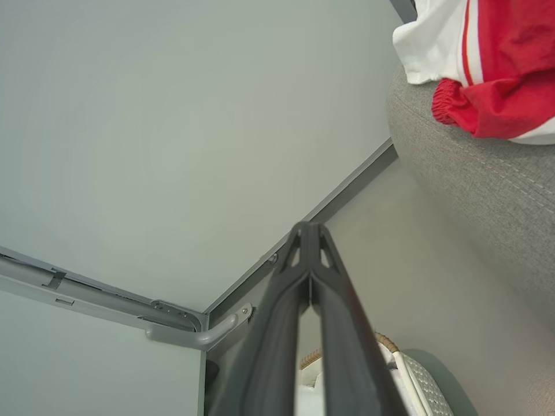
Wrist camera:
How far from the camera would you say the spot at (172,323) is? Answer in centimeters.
86.3 cm
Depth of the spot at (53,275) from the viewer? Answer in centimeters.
73.9 cm
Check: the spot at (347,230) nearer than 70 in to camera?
yes
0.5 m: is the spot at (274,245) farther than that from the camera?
yes
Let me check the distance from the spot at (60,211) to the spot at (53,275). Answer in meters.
0.196 m
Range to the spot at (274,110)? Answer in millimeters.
598 mm
